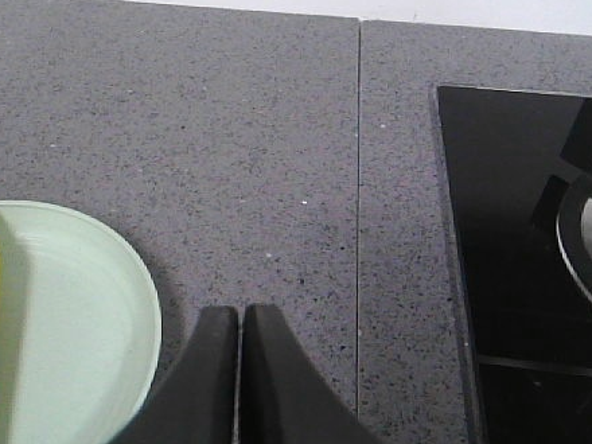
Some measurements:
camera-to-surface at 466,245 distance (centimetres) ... 41
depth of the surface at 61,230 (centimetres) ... 38
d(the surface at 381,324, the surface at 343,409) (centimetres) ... 29
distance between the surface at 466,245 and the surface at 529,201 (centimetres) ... 6
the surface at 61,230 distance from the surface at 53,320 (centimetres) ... 6
